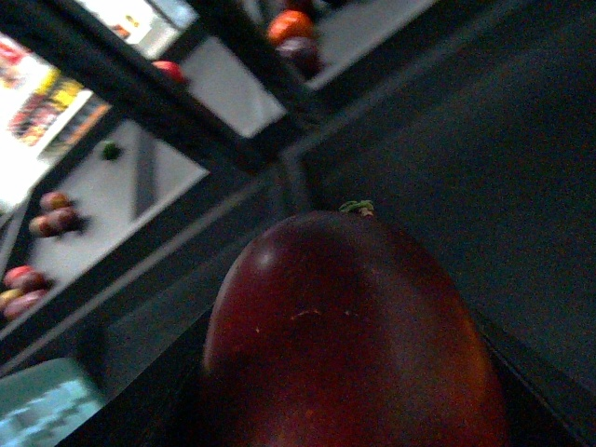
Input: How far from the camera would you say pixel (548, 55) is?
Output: Around 425 mm.
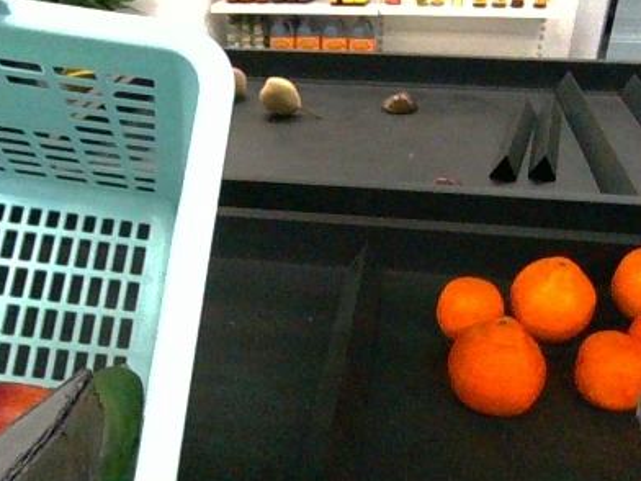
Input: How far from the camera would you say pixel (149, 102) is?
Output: Around 338 mm.
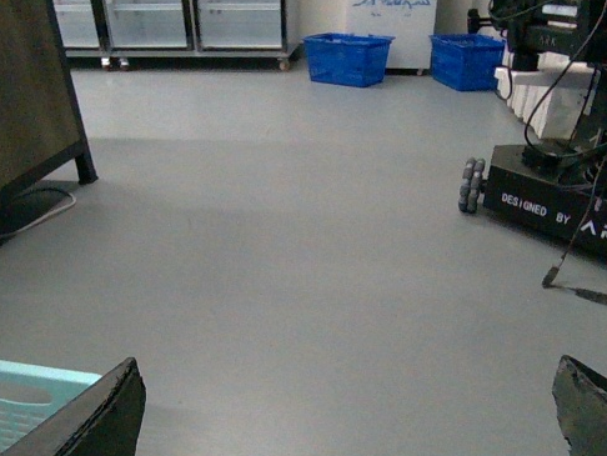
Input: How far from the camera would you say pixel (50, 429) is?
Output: Around 74 mm.
